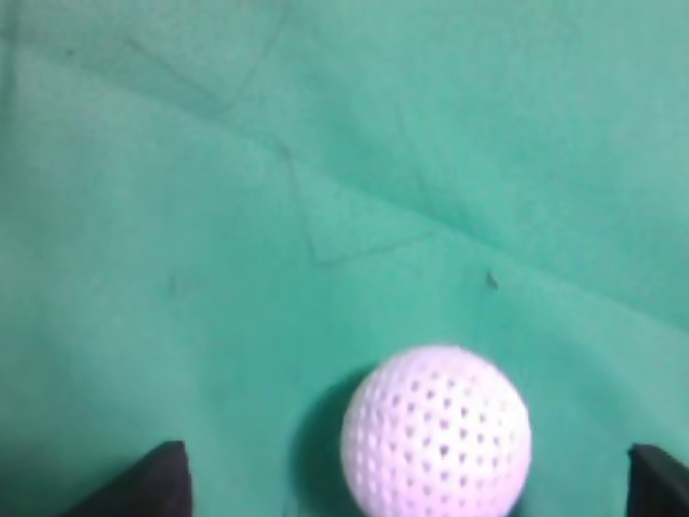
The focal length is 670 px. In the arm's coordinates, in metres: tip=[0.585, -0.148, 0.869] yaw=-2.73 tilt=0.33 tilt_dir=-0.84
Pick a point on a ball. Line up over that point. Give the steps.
Ball: pixel (438, 445)
Spot straight below the gripper: (410, 410)
Offset right in the picture ≈ 0.006 m
Offset up in the picture ≈ -0.007 m
Picture right, in the arm's axes = (cos(yaw), sin(yaw)) = (cos(-2.73), sin(-2.73)) = (-0.916, -0.400)
Picture up, in the arm's axes = (-sin(yaw), cos(yaw)) = (0.400, -0.916)
Move = offset right × picture right + offset up × picture up = 0.006 × (-0.916, -0.400) + (-0.007) × (0.400, -0.916) = (-0.008, 0.004) m
Target = tip + move = (0.585, -0.148) + (-0.008, 0.004) = (0.577, -0.144) m
Distance to move = √((-0.008)² + 0.004²) = 0.009 m
Lined up already (within 0.02 m)? 0.009 < 0.02, so yes
